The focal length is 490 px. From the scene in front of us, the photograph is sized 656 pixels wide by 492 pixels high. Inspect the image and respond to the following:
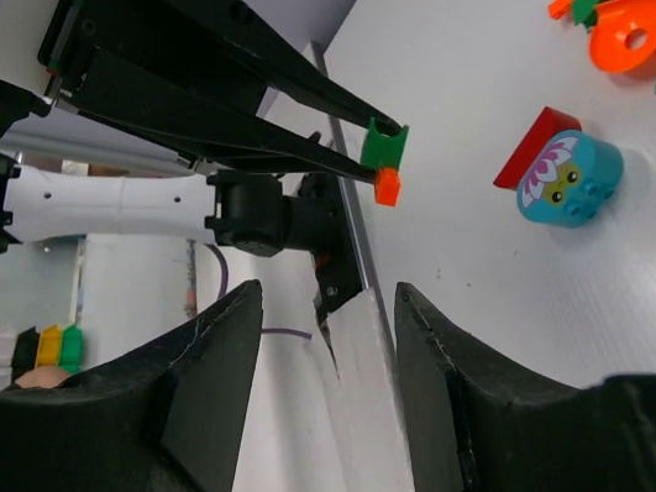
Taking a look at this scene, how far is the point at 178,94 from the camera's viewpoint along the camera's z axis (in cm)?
17.7

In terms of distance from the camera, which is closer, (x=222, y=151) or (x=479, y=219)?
(x=222, y=151)

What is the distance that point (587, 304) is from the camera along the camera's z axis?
30.3cm

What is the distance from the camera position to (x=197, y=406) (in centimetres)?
8.7

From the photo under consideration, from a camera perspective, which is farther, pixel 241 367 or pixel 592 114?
pixel 592 114

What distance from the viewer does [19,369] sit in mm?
2127

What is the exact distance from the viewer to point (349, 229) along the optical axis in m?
0.55

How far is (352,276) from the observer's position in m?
0.53

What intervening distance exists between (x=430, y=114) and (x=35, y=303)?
2.48 m

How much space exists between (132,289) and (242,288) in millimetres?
2534

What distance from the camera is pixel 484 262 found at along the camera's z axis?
1.251 ft

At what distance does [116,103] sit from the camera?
0.17m

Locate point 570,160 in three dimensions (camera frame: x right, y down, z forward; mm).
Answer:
(148, -52, 289)

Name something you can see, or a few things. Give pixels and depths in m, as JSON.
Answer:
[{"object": "red wedge", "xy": [533, 148], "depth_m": 0.314}]

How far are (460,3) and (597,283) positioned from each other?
29.0cm

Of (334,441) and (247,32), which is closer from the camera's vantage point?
(247,32)

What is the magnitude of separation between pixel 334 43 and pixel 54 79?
21.38 inches

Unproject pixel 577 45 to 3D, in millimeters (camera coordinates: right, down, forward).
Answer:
(174, -140, 326)
